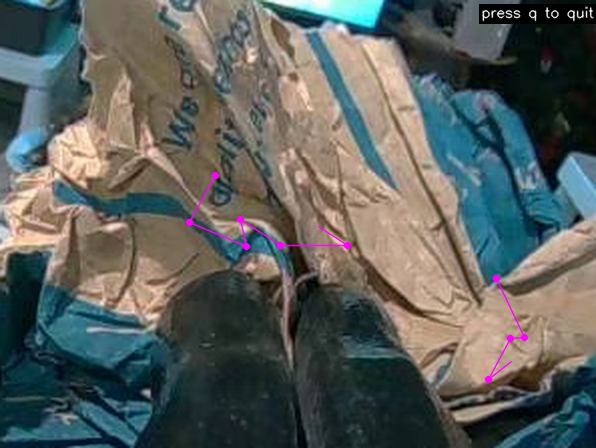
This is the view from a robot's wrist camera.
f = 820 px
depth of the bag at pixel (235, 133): 12.0 centimetres
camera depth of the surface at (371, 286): 11.7 centimetres
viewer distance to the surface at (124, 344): 11.1 centimetres
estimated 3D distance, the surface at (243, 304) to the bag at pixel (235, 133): 3.9 centimetres
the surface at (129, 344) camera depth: 11.1 centimetres
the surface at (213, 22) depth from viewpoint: 11.9 centimetres
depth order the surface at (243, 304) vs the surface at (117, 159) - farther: the surface at (117, 159)
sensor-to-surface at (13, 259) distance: 11.2 centimetres
